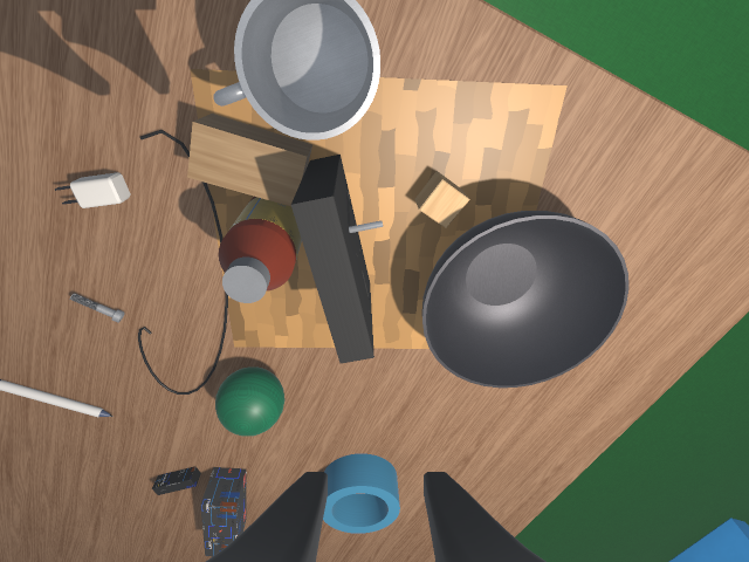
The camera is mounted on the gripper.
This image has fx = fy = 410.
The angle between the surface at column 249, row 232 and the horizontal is 58 degrees.
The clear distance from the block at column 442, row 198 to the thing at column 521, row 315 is 1.4 cm.
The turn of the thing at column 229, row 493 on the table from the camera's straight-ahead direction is 12 degrees.
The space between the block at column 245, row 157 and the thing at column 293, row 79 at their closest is 1.9 cm.
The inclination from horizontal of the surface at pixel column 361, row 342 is 0 degrees.
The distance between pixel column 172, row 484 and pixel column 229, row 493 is 8.2 cm.
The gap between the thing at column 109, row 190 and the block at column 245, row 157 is 7.6 cm.
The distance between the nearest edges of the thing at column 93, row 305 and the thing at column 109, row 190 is 10.1 cm.
